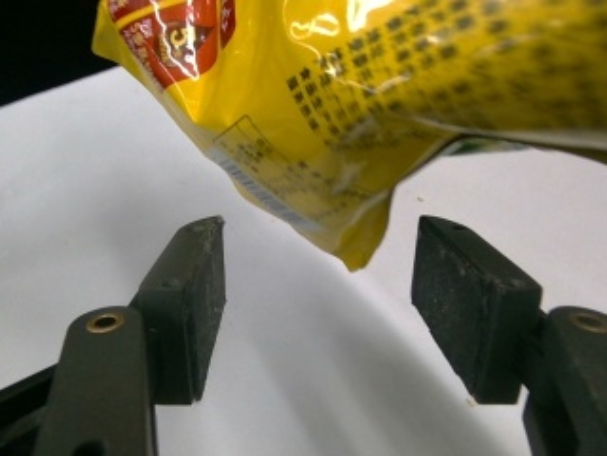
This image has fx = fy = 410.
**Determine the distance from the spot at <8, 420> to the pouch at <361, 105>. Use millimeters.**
I get 74 mm.

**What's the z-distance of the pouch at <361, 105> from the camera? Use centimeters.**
Somewhere near 7.0 cm.

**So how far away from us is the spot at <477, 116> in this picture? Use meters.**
Estimated at 0.061 m.

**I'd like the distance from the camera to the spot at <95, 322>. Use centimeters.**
6.7 cm.

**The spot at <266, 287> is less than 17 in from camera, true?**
yes

